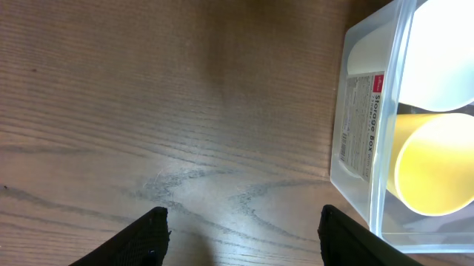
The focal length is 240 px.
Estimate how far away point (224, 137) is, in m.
0.247
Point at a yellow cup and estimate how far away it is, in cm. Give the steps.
Location: (430, 183)
Edges: (430, 114), (430, 215)
Span in the image = 215 − 114 = 101 px
Real span ≈ 7.8 cm
Distance from the camera = focal length × real span / span in the image = 240 × 7.8 / 101 = 18.5 cm
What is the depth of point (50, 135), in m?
0.233
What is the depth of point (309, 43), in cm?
23.5
